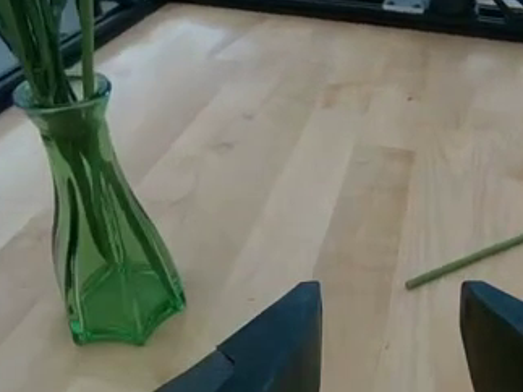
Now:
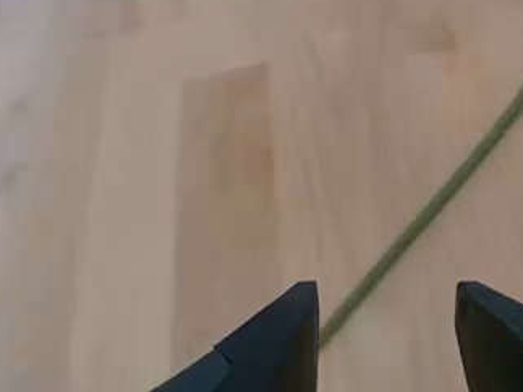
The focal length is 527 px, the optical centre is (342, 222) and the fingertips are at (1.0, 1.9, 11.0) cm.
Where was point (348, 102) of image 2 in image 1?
[461, 187]
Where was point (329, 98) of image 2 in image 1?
[449, 181]
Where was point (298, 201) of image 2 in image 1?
[418, 221]
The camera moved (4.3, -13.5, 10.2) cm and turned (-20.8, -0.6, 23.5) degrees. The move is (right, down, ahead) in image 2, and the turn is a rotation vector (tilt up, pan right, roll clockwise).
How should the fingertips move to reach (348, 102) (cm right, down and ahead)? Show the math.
In image 1: (461, 187)
Lens distortion: small
Without the rotation = (461, 187) rotated by (20.8, 0.6, -23.5) degrees = (412, -68)
Disparity in y = -68 − 102 = -170 px
Pixels from centre = -68 − 222 = -290 px
Depth = (focal length × move down − pixels from centre × move ahead) / disparity = (527 × (-13.5) − (-290) × 10.2) / (-170) = (-7114.5 − (-2958)) / (-170) = -4156.5 / (-170) = 24.4 cm
Right of the camera = (x − centre x) × depth / focal length = (348 − 342) × 24.4 / 527 = 0.3 cm
Down from the camera = (y − centre y) × depth / focal length = (102 − 222) × 24.4 / 527 = -5.6 cm
Offset = (right, down, depth) − fingertips = (0.3, -5.6, 24.4) − (1.0, 1.9, 11.0) = (-0.7, -7.5, 13.4) cm
Between the fingers? no
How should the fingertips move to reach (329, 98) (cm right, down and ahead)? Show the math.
In image 1: (449, 181)
Lens distortion: small
Without the rotation = (449, 181) rotated by (20.8, 0.6, -23.5) degrees = (397, -69)
Disparity in y = -69 − 98 = -167 px
Pixels from centre = -69 − 222 = -291 px
Depth = (focal length × move down − pixels from centre × move ahead) / disparity = (527 × (-13.5) − (-291) × 10.2) / (-167) = (-7114.5 − (-2968.2)) / (-167) = -4146.3 / (-167) = 24.8 cm
Right of the camera = (x − centre x) × depth / focal length = (329 − 342) × 24.8 / 527 = -0.6 cm
Down from the camera = (y − centre y) × depth / focal length = (98 − 222) × 24.8 / 527 = -5.8 cm
Offset = (right, down, depth) − fingertips = (-0.6, -5.8, 24.8) − (1.0, 1.9, 11.0) = (-1.6, -7.7, 13.8) cm
Between the fingers? no
